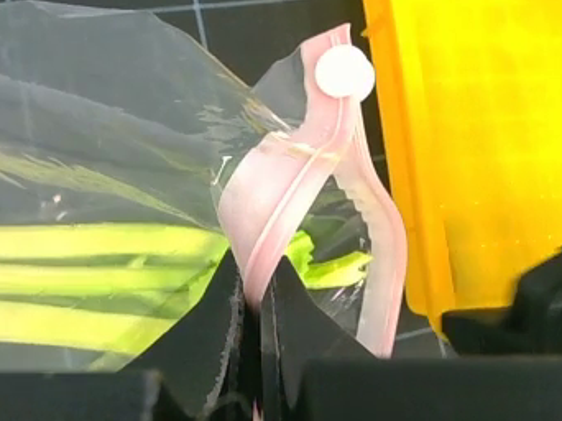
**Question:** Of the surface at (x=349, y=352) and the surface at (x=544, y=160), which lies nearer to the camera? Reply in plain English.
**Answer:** the surface at (x=349, y=352)

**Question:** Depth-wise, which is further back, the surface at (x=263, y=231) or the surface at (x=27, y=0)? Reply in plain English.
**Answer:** The surface at (x=27, y=0) lies farther out.

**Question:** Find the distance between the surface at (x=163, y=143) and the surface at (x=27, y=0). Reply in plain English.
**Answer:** Somewhere around 114 millimetres.

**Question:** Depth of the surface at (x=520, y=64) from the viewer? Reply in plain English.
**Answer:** I'd say 437 millimetres.

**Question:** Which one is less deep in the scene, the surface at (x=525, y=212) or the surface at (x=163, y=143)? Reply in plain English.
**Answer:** The surface at (x=163, y=143) is closest.

